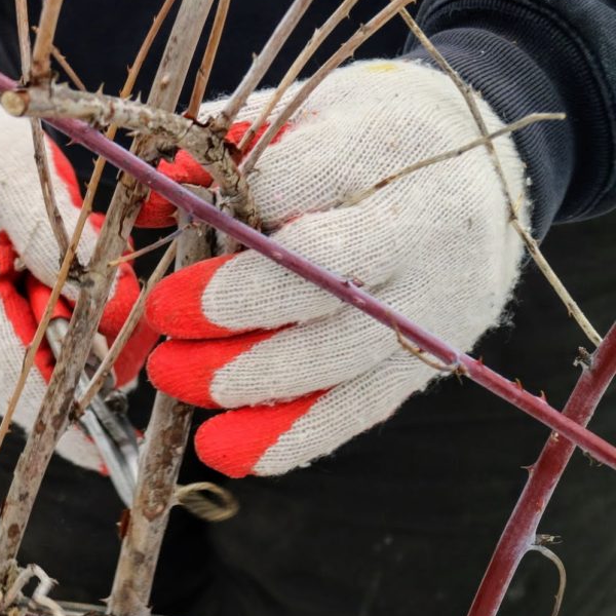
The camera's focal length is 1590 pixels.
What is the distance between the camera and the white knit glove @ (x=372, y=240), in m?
0.494 m.
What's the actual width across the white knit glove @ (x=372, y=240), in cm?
10.9 cm.
